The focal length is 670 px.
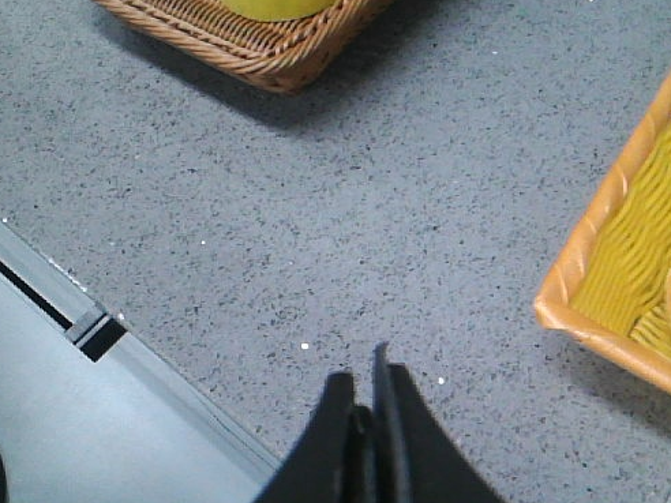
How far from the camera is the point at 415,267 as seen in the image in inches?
14.54

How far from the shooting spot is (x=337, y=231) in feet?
1.28

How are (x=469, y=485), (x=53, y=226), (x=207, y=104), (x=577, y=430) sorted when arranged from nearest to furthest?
(x=469, y=485)
(x=577, y=430)
(x=53, y=226)
(x=207, y=104)

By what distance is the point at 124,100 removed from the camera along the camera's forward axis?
47.4 centimetres

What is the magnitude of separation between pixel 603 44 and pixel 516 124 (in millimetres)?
92

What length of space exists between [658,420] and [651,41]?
0.26m

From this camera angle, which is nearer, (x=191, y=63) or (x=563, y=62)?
(x=563, y=62)

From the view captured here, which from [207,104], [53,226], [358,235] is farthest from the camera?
[207,104]

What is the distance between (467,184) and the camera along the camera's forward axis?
15.55 inches

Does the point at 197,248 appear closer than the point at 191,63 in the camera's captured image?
Yes

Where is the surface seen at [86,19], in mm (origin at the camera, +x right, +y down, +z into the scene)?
(-193, -180, 529)

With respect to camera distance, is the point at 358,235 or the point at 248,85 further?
the point at 248,85

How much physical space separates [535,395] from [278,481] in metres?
0.27

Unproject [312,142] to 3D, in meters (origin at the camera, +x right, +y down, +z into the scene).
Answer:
(-0.014, -0.070, 0.430)

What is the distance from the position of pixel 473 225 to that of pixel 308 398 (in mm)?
134

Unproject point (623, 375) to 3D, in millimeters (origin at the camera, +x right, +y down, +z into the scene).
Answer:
(138, 59, 321)

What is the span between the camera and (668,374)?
255mm

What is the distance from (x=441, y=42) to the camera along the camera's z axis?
1.513 ft

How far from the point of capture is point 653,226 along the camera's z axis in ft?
1.03

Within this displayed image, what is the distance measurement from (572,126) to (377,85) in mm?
129

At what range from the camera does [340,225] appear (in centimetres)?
39.2

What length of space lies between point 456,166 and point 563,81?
0.10 m

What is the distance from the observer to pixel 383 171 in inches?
16.09
